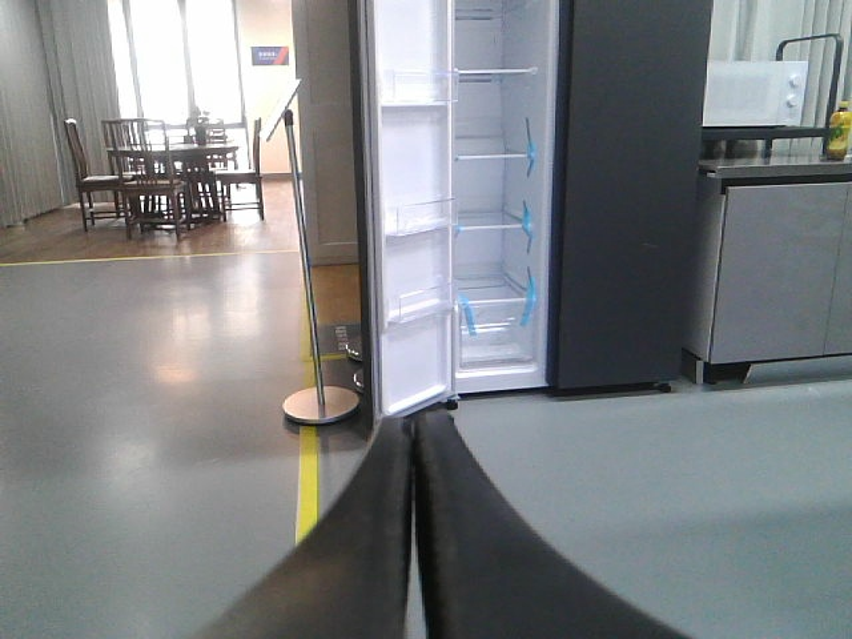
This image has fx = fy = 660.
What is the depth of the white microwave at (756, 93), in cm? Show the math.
Actual span ≈ 22.9 cm
Endpoints: (756, 61), (756, 125)
Apparent span = 125 − 61 = 64 px
Depth = focal length × actual span ÷ apparent span = 660 × 22.9 ÷ 64 = 236.2 cm
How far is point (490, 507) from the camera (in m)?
0.084
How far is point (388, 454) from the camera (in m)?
0.099
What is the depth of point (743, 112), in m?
2.465
